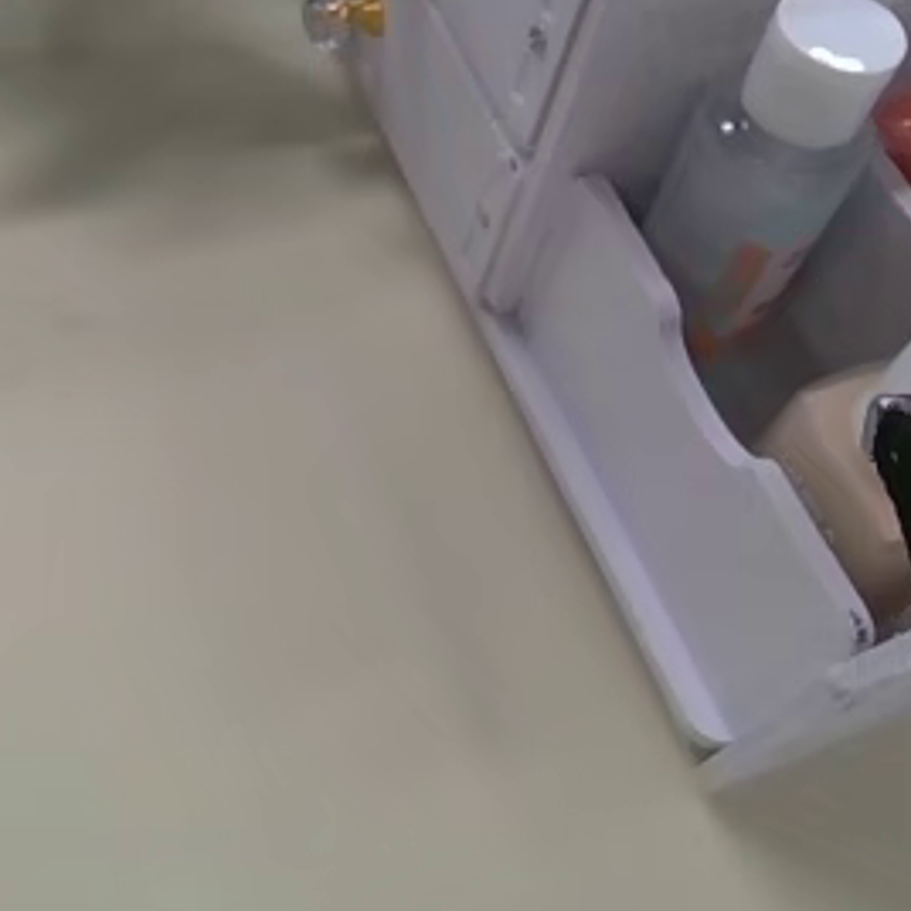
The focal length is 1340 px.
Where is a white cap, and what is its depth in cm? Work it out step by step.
Location: (831, 56)
Endpoints: (765, 38), (877, 94)
Apparent size = √((877 - 765)² + (94 - 38)²) = 125 px
True size ≈ 2.1 cm
Depth = focal length × true size / apparent size = 1340 × 2.1 / 125 = 22.5 cm
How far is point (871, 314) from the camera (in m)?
0.273
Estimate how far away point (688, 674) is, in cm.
26.5
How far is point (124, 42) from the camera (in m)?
0.368
